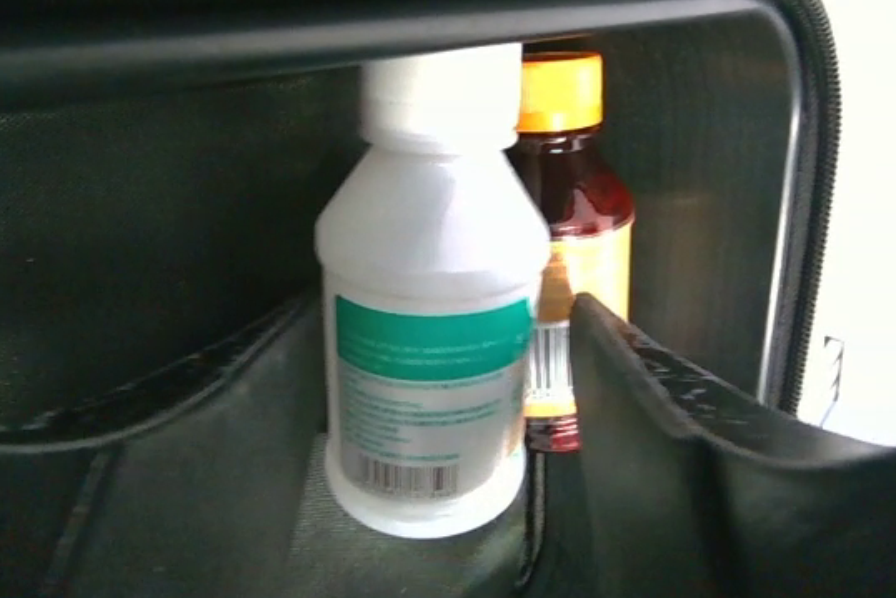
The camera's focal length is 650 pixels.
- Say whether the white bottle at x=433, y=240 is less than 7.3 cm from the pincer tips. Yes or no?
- yes
